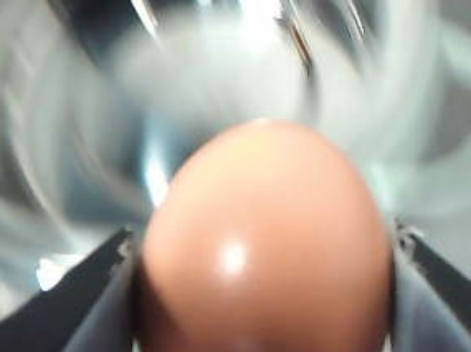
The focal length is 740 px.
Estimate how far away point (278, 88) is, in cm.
39.4
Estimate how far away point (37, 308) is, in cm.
9.7
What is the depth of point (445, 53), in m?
0.284
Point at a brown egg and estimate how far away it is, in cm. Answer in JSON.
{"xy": [265, 275], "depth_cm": 10.5}
